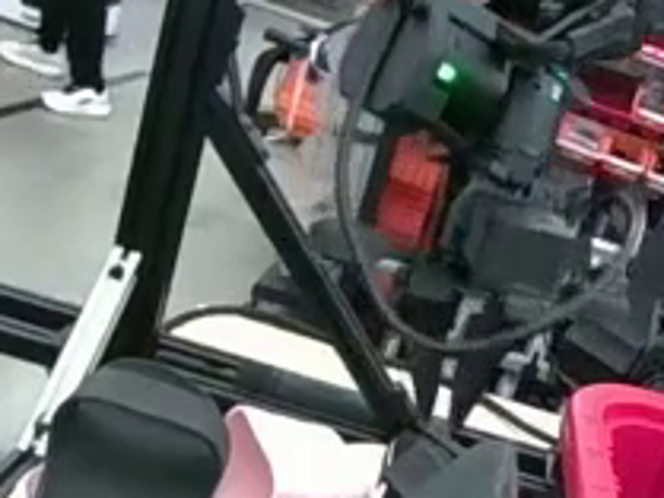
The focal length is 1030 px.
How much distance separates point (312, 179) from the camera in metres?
3.315

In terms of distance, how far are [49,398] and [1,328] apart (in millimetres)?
114

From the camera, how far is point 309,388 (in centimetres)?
81.6

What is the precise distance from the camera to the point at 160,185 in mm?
751

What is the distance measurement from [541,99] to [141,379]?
300 millimetres

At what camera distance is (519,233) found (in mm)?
537

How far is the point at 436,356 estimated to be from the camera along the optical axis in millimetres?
582

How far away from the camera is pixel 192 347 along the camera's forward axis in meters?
0.847

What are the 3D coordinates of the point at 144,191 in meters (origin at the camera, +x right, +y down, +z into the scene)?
(-0.122, -0.038, 0.756)

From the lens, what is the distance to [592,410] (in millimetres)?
477

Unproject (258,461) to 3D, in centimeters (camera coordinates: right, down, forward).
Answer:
(-4.1, 13.1, 65.0)

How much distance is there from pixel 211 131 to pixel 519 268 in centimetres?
27.1

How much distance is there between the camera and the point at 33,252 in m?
2.992

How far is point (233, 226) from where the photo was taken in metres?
3.605

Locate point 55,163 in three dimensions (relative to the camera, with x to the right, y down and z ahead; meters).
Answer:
(-0.883, -0.279, 3.740)

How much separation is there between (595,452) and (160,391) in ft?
1.004
